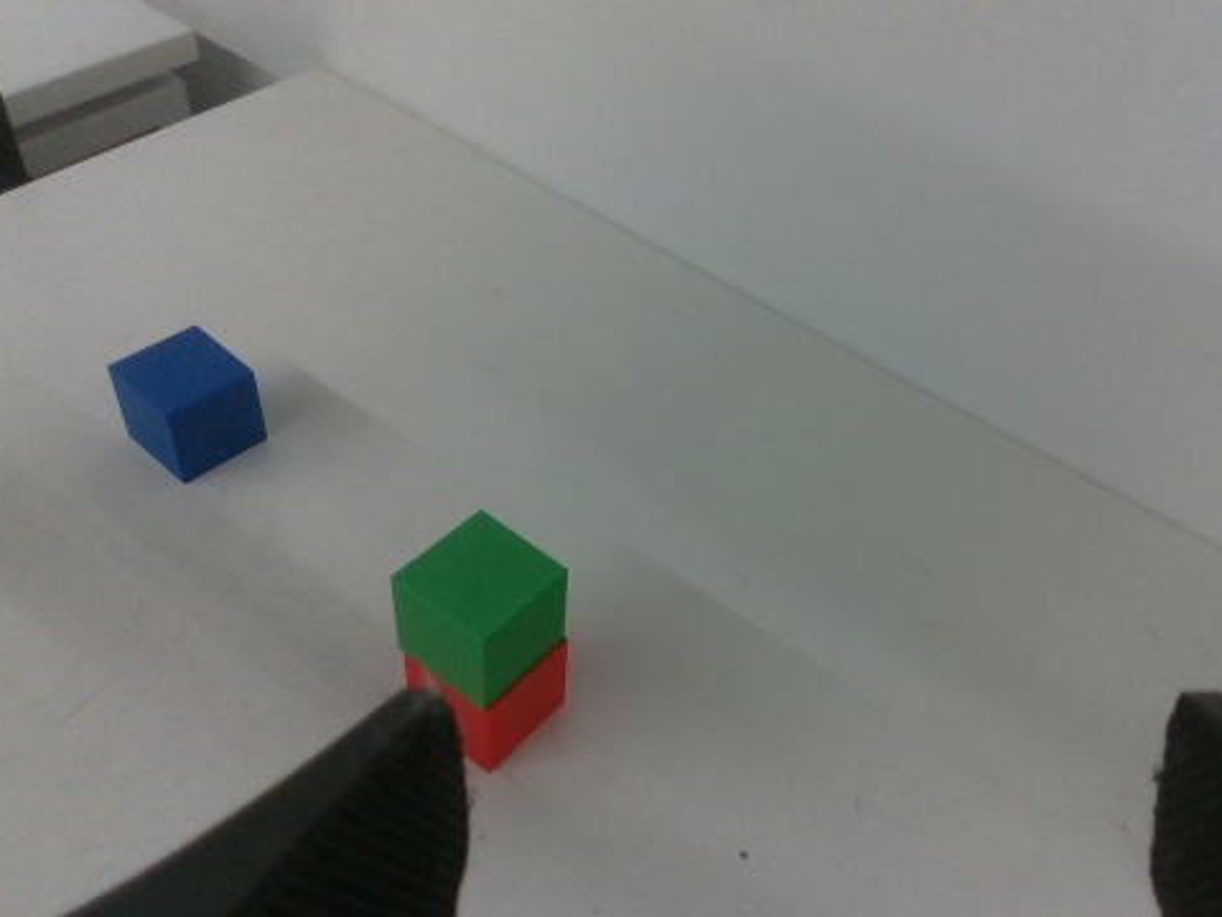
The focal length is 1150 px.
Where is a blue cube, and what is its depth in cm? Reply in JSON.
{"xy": [189, 403], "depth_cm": 56.8}
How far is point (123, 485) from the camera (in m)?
0.59
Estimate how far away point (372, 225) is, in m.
0.78
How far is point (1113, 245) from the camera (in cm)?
63.6
